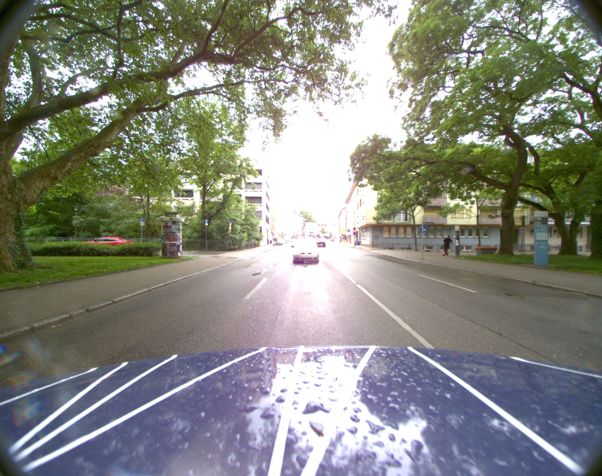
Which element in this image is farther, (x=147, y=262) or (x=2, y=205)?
(x=147, y=262)

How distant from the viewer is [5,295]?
553 cm

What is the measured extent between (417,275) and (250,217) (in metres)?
28.9

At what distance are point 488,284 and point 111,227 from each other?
35.8m

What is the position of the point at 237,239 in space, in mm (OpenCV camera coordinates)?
(-7522, -141, 24630)

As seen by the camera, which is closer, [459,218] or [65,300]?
[65,300]

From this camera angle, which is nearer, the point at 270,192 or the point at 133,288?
the point at 133,288

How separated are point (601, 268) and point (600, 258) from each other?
176 inches

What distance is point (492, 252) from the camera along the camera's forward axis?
16.7 m

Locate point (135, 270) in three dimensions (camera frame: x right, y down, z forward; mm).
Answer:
(-7798, 1405, 9884)

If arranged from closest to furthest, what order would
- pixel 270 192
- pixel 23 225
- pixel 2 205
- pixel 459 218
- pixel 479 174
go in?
pixel 2 205, pixel 23 225, pixel 479 174, pixel 459 218, pixel 270 192

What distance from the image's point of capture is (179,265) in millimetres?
12499

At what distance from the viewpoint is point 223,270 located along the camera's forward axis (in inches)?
441

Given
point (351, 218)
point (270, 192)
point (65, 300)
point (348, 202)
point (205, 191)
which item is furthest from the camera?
point (348, 202)

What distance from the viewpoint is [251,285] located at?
300 inches

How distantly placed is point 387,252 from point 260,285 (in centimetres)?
1914

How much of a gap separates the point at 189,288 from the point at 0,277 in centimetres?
554

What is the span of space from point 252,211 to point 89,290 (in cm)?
2709

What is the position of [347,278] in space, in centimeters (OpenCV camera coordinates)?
(185, 155, 868)

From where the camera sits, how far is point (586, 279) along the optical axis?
8.10 meters

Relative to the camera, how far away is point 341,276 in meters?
9.19

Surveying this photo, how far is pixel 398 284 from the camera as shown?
7.52m

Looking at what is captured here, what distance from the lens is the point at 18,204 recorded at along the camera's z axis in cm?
720
